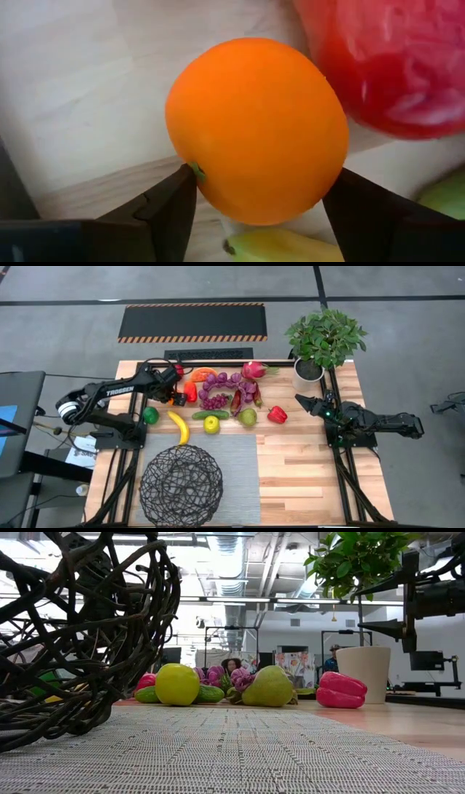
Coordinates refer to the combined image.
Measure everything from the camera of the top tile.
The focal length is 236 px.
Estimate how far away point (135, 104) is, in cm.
14.0
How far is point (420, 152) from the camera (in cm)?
15.4
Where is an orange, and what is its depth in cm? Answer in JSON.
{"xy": [259, 127], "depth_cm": 7.6}
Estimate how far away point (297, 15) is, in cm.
13.4
